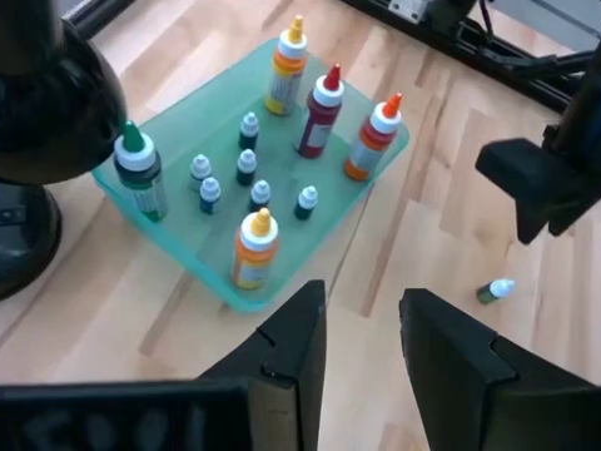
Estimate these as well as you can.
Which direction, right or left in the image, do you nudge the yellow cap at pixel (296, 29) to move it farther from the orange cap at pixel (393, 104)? left
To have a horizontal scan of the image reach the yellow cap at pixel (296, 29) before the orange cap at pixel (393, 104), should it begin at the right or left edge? left
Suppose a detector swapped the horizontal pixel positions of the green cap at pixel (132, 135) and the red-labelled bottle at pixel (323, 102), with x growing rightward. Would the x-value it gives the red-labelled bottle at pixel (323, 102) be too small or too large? too small
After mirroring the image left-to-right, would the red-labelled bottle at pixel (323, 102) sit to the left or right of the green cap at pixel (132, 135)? left
